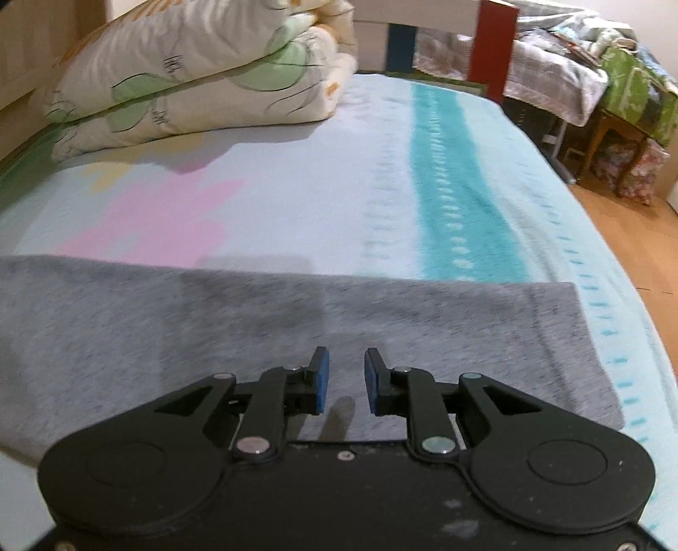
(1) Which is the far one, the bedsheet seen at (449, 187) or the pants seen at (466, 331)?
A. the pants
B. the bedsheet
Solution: B
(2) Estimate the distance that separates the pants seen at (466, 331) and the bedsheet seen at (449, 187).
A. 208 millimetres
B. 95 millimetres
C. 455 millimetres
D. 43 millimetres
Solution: A
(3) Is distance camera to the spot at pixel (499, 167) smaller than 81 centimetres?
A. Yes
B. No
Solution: A
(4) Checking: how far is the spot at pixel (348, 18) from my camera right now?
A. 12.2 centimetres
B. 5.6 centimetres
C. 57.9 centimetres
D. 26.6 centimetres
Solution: C
